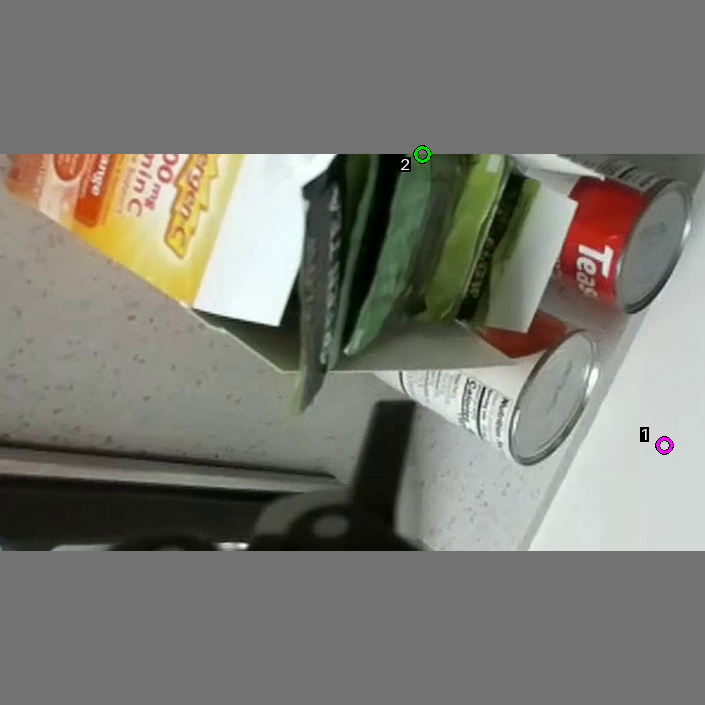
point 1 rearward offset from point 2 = 25.9 cm
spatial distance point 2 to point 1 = 32.5 cm
